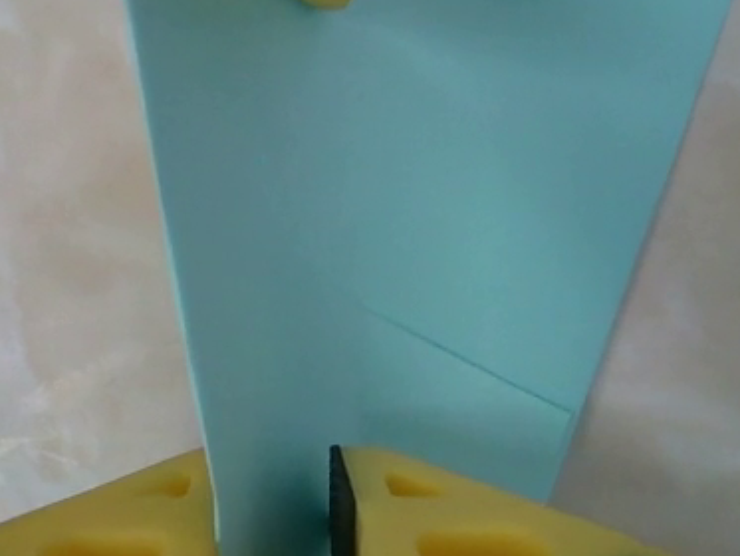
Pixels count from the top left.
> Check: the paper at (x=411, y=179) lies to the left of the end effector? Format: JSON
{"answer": false}
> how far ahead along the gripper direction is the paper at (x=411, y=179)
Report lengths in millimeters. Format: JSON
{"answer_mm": 40}
